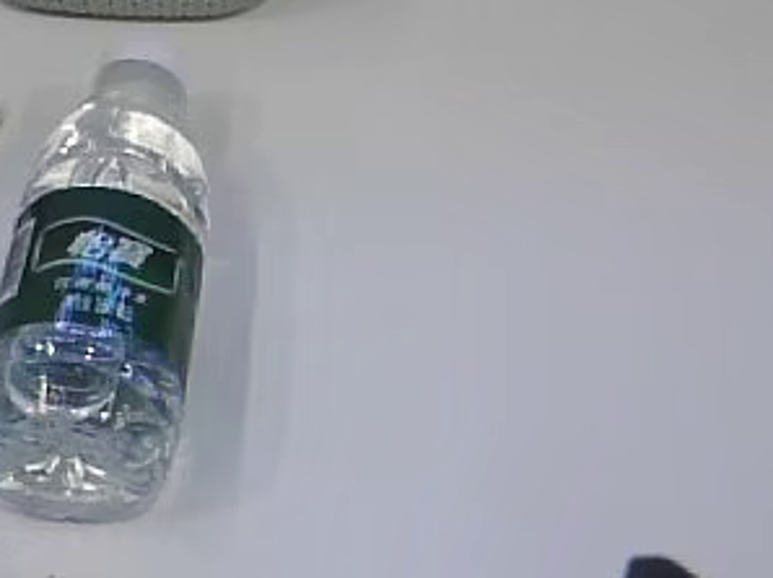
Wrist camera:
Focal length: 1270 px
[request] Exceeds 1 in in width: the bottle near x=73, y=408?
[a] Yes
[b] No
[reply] [a]
